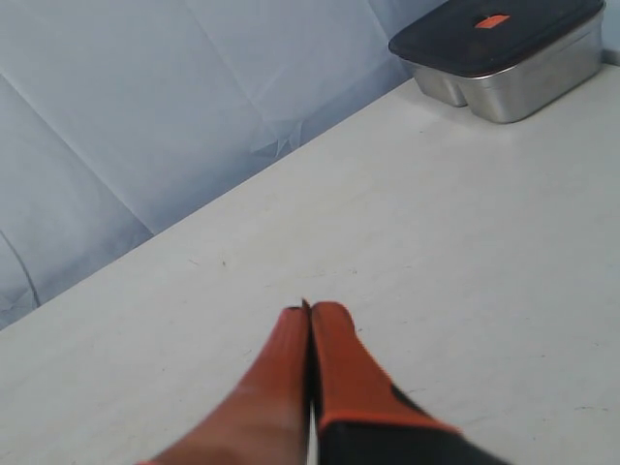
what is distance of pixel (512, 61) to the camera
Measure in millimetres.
457 millimetres
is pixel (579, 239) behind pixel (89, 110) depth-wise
no
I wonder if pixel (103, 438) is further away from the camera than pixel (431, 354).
yes
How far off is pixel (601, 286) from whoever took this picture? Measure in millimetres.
320 millimetres
